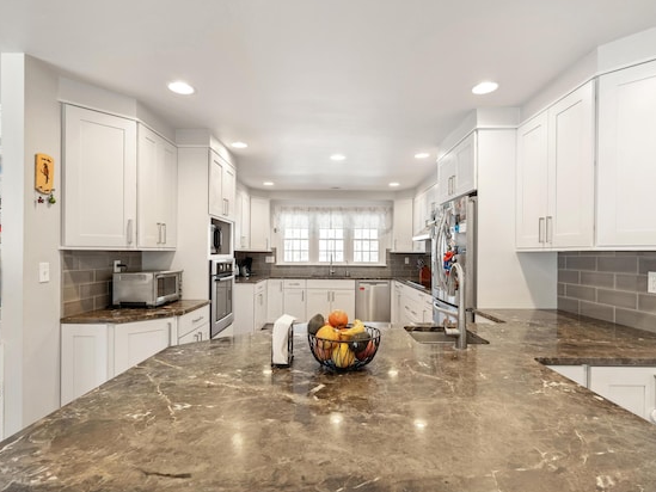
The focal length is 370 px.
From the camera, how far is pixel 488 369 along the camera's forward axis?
4.25 ft

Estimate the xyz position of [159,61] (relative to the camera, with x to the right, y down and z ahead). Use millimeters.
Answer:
(-964, -1056, 2114)

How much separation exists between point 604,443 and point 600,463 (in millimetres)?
99

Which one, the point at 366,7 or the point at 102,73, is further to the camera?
the point at 102,73

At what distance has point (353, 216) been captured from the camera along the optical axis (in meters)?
6.69

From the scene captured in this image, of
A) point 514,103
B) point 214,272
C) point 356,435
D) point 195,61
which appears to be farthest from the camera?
point 214,272

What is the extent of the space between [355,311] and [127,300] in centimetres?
386

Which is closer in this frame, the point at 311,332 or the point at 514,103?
the point at 311,332

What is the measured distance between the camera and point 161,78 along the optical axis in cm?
232

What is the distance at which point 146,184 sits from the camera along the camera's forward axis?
2.81 meters

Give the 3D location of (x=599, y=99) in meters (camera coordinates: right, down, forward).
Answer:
(1.43, -0.77, 1.93)

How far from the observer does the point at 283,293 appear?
613 centimetres

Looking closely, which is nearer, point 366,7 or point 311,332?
point 311,332

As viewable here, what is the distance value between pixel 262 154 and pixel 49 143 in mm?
2106

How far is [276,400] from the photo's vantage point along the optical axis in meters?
1.00

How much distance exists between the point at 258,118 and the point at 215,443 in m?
2.67

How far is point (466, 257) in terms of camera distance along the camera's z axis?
2.75 meters

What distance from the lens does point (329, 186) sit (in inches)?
238

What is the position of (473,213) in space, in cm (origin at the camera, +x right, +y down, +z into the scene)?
(110, -25, 277)

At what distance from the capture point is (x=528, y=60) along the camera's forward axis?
2062 mm

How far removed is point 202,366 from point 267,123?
230cm

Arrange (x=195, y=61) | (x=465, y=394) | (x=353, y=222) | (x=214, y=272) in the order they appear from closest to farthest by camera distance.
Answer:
(x=465, y=394) → (x=195, y=61) → (x=214, y=272) → (x=353, y=222)

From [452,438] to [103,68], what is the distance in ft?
8.53
